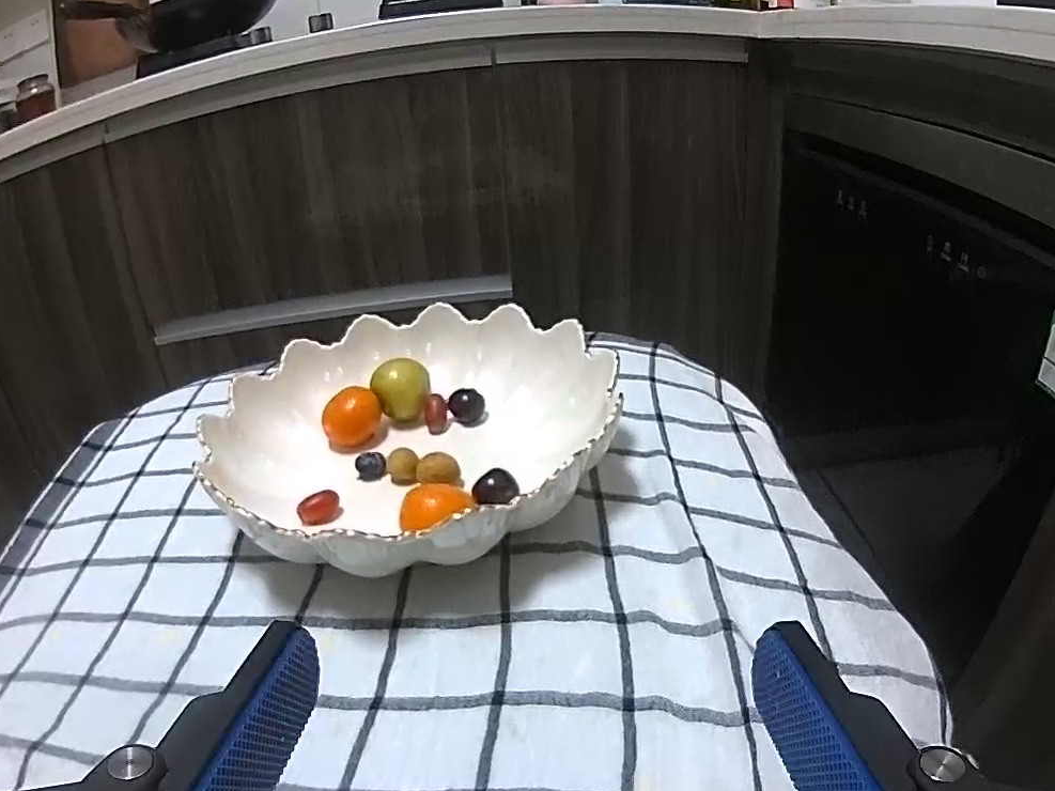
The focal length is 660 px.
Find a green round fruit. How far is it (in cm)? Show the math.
Location: (398, 380)
Endpoints: (387, 361), (420, 416)
Apparent size = √((420 − 387)² + (416 − 361)²) = 64 px
Actual size ≈ 4.8 cm
Depth = focal length × actual size / apparent size = 660 × 4.8 / 64 = 49.5 cm
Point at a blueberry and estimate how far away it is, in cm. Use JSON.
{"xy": [463, 404], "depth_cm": 48.1}
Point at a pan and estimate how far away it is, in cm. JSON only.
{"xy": [207, 13], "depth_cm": 81.8}
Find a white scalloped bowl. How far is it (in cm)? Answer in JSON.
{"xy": [553, 404], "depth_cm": 46.8}
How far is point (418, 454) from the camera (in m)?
0.46
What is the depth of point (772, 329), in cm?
95.6
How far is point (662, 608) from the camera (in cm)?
32.8
